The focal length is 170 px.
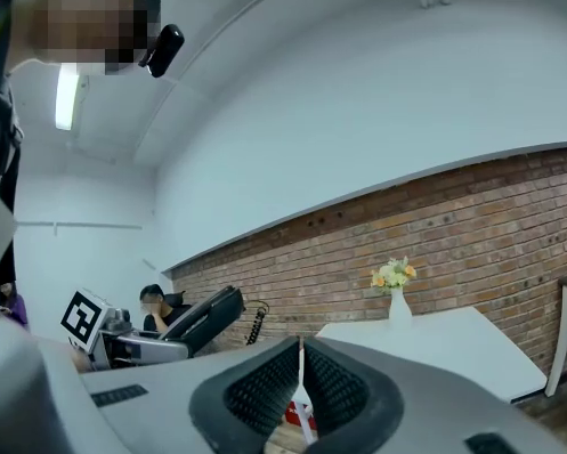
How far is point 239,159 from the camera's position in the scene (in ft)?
4.186

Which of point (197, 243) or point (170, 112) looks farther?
point (170, 112)

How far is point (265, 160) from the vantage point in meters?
1.117

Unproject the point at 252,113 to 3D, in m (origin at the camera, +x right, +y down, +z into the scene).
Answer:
(-0.256, -0.893, 1.255)

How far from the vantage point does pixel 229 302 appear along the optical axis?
0.256 meters

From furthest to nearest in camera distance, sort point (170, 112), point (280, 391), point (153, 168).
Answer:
point (153, 168), point (170, 112), point (280, 391)

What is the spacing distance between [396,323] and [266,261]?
0.887 m

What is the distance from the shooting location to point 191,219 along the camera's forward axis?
162.8cm

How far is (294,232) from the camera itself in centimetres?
109.1

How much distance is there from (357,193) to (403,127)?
39.8cm

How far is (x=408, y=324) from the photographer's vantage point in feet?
1.772

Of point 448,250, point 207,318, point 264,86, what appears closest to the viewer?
point 207,318

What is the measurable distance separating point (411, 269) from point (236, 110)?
5.671 ft

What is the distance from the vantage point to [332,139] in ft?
2.807

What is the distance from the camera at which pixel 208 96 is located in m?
1.653

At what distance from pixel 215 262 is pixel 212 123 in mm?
1368

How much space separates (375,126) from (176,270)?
8.474 ft

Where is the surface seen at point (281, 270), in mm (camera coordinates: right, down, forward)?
(-18, 292, 1125)

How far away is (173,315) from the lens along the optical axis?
1.332 meters

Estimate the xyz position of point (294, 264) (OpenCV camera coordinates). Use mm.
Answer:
(70, 234, 1069)

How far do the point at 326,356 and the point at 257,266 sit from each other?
1220 millimetres

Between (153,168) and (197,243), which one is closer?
(197,243)

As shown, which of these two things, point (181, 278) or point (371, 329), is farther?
point (181, 278)
